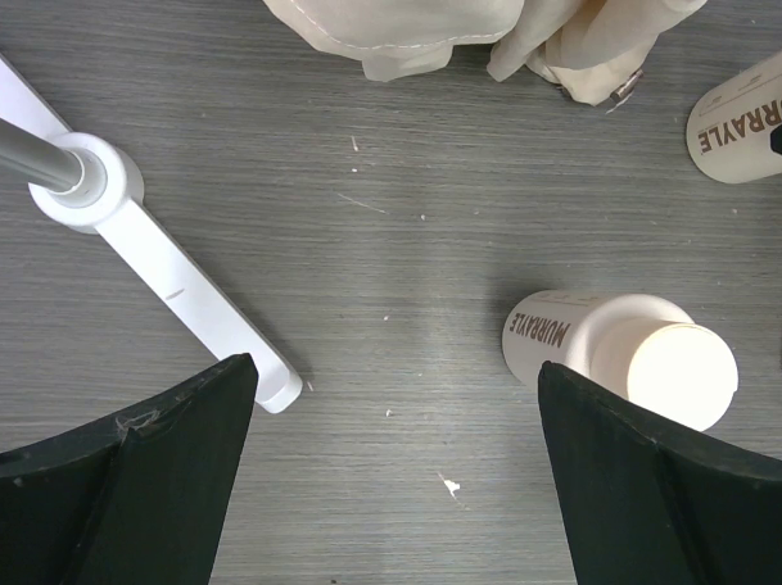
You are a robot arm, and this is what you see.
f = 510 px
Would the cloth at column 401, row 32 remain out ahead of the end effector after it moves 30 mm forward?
Yes
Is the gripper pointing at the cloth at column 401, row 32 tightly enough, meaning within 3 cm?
No
